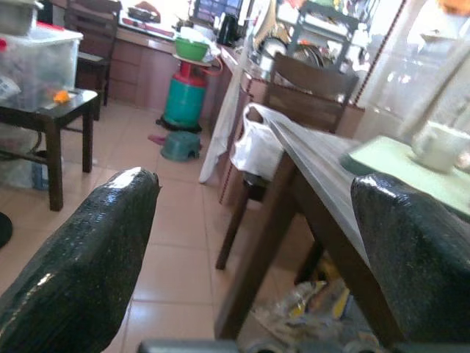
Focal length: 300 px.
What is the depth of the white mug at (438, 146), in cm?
57.4
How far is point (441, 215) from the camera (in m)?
0.069
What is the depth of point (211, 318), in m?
1.005
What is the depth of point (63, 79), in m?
1.190
